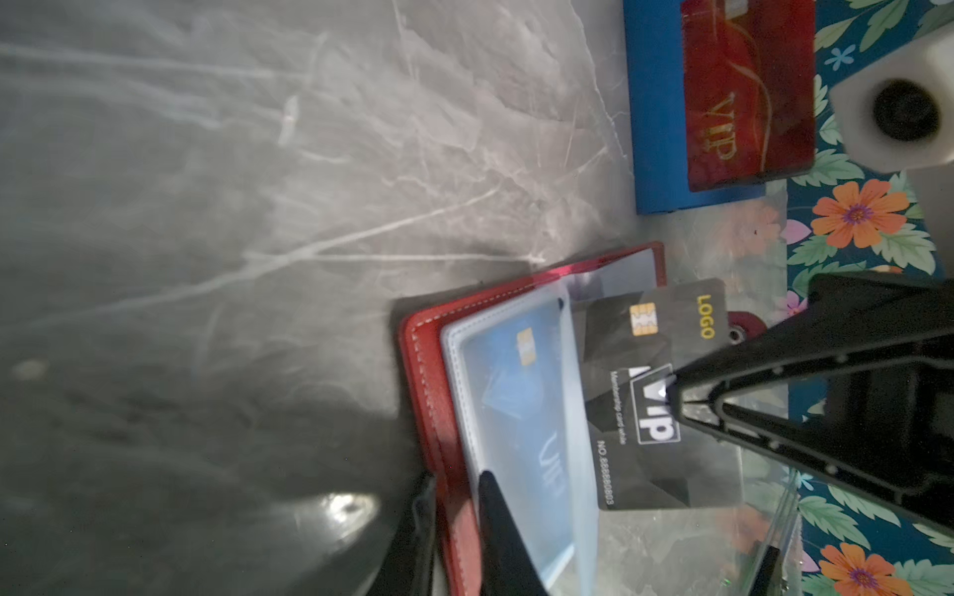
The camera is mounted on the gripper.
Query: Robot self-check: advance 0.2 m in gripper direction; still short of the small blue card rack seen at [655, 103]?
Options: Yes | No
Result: No
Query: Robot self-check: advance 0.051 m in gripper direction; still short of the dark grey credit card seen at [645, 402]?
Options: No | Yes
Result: No
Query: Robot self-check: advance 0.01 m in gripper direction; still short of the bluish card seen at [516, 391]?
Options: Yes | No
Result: Yes
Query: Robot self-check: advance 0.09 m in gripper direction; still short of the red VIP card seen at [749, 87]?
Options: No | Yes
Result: Yes
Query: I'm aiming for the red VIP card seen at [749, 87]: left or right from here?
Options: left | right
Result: right
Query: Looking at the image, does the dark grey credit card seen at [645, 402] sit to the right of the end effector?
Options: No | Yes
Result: Yes
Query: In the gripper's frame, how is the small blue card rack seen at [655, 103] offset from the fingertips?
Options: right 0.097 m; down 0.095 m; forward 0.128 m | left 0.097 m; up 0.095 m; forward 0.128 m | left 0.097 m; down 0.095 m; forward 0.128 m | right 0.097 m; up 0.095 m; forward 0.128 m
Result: right 0.097 m; up 0.095 m; forward 0.128 m
